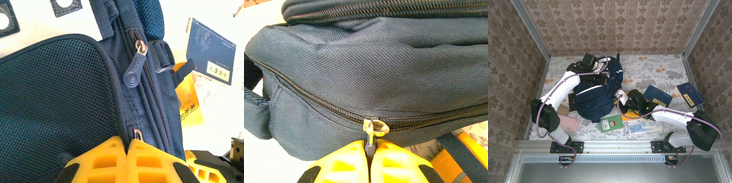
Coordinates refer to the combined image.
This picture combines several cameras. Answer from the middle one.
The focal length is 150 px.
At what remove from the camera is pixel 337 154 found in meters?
0.073

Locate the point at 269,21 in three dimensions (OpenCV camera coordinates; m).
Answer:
(-0.259, -0.186, 0.391)

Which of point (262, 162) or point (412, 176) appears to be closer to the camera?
point (412, 176)

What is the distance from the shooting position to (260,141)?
22.2cm

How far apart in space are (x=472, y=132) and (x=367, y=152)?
210 mm

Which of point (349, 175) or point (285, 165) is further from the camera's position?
point (285, 165)

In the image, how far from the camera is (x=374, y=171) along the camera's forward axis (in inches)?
2.34

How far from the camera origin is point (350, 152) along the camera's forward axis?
0.243 ft

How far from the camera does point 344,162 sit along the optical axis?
0.222 feet

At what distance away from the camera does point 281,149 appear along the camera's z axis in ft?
0.700

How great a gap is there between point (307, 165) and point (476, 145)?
0.767ft

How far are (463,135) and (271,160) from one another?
26.7 cm

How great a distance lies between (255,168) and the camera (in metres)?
0.201

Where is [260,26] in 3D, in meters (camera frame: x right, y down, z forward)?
(-0.277, -0.169, 0.382)

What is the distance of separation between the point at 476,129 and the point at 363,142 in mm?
210

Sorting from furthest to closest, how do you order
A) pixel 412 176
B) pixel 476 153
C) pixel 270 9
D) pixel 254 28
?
1. pixel 270 9
2. pixel 254 28
3. pixel 476 153
4. pixel 412 176

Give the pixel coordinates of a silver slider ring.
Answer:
(376, 128)

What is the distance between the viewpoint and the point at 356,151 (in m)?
0.076
